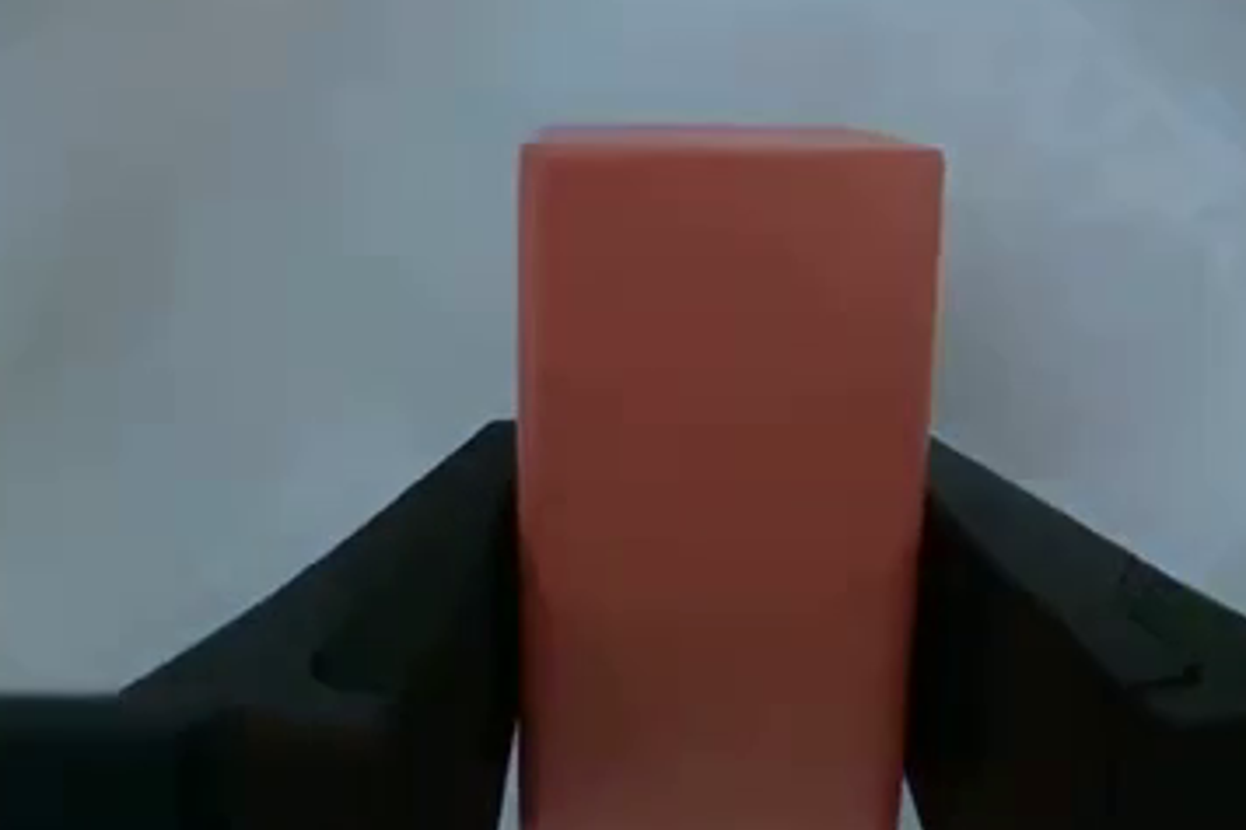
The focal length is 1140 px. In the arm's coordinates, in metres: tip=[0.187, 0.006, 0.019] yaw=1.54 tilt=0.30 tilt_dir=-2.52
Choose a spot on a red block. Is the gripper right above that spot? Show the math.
Red block: pixel (726, 411)
Going straight down, the gripper lands at: (692, 470)
Offset right in the image ≈ 0.005 m
Offset up in the image ≈ 0.013 m
Image right, in the arm's axes = (cos(yaw), sin(yaw)) = (cos(1.54), sin(1.54)) = (0.031, 1.000)
Image up, in the arm's axes = (-sin(yaw), cos(yaw)) = (-1.000, 0.031)
Move = offset right × image right + offset up × image up = 0.005 × (0.031, 1.000) + 0.013 × (-1.000, 0.031) = (-0.013, 0.005) m
New position = tip + move = (0.187, 0.006) + (-0.013, 0.005) = (0.174, 0.011) m
Distance to move = √((-0.013)² + 0.005²) = 0.014 m
Lined up (within 0.02 m)? 0.014 < 0.02, so yes
